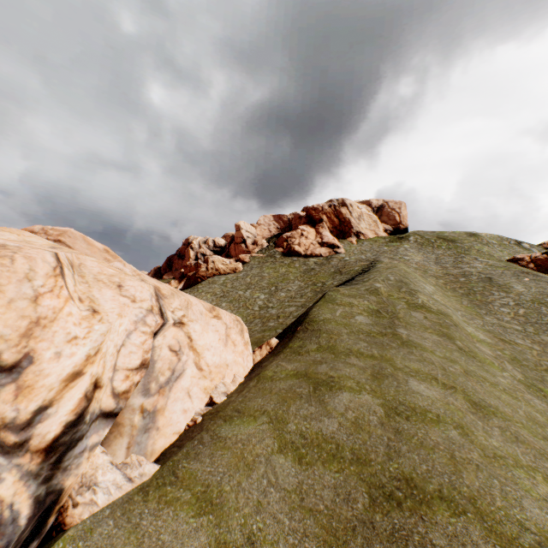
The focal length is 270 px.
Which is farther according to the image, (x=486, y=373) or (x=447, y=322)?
(x=447, y=322)

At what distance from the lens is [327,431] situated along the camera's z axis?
32.5ft

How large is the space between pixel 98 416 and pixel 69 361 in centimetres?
204

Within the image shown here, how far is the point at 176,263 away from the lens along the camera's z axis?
70938 mm

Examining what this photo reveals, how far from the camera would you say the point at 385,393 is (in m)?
11.7

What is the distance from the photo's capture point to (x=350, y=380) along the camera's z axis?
12.3 meters

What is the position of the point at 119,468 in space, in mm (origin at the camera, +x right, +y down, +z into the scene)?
(-4711, 5937, 8352)

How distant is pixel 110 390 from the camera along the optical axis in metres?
8.48

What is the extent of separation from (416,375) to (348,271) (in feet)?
97.7

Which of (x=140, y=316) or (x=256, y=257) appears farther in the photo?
(x=256, y=257)

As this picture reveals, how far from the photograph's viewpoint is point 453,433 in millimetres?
9695

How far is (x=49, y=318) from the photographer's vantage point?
6961 mm

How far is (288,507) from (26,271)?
31.2 feet

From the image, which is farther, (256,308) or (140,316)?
(256,308)

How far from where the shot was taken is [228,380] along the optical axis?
15.2 metres

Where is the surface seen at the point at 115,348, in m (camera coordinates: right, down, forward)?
(-5.14, 2.42, 8.86)

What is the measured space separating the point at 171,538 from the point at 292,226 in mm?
63820

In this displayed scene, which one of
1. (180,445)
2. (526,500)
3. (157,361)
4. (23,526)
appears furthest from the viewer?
(157,361)

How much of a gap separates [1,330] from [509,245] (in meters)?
77.4

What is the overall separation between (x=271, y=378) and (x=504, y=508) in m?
8.96

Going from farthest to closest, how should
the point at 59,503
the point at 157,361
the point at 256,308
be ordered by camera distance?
the point at 256,308
the point at 157,361
the point at 59,503

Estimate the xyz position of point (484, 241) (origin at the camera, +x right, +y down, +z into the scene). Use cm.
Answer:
(4399, -690, 5734)

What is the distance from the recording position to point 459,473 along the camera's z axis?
26.7ft
